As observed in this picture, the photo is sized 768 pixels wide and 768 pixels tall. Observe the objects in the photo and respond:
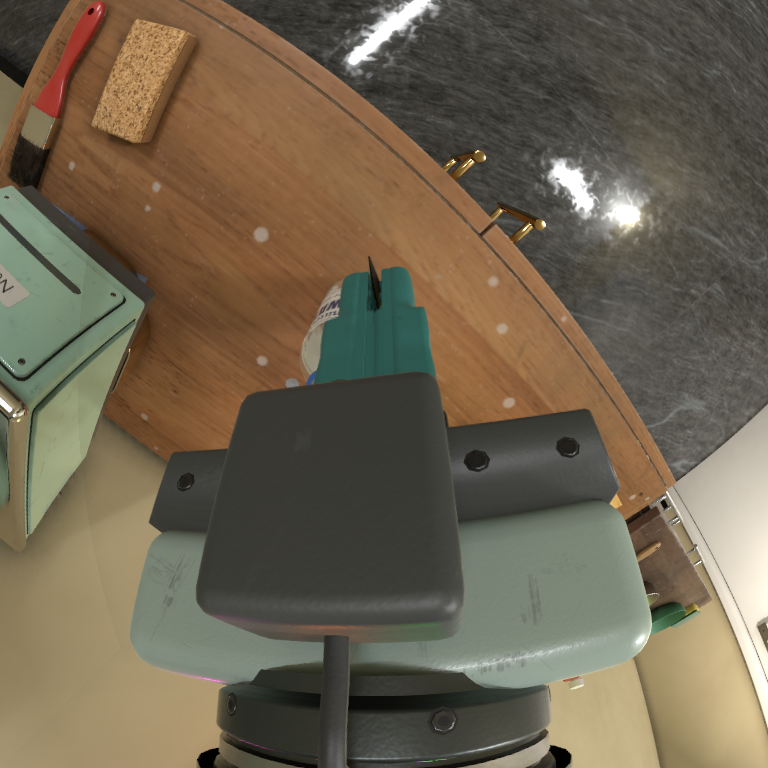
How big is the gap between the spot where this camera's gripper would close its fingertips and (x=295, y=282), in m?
0.220

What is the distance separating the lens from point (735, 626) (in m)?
0.925

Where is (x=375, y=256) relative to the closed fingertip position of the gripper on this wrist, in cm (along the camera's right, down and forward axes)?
(-0.6, -7.9, 18.1)

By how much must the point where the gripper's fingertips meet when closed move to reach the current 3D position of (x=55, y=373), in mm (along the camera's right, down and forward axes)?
(-201, 28, 26)

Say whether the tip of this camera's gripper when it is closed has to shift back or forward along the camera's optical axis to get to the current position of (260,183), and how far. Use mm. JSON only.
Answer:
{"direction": "forward", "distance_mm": 145}

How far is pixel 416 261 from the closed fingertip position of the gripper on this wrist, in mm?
200

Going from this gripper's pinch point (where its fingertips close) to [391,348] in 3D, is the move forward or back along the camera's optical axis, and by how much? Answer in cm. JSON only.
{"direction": "back", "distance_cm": 4.4}

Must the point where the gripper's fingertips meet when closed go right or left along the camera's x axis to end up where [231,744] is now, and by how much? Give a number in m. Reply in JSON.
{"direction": "left", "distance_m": 0.022}

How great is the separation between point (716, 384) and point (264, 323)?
186.9cm

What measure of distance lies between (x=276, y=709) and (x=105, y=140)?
447 millimetres

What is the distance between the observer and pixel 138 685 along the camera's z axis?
26.8cm

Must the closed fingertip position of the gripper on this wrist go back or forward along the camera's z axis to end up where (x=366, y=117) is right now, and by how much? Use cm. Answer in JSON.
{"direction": "forward", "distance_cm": 11.6}

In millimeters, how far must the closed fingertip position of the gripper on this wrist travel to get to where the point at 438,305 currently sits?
215

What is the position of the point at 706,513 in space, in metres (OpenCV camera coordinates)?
(1.585, 0.636, 1.381)

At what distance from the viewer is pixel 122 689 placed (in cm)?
25.2

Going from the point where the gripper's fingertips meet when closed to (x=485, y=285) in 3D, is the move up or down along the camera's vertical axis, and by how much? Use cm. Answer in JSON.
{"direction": "up", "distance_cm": 5.7}

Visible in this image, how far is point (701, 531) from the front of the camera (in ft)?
4.436

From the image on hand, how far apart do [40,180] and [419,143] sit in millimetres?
924

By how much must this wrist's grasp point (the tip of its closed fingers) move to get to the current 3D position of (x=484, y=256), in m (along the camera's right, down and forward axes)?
(0.092, -0.081, 0.177)

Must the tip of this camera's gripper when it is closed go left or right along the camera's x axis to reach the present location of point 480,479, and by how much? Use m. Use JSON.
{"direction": "right", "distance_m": 0.018}
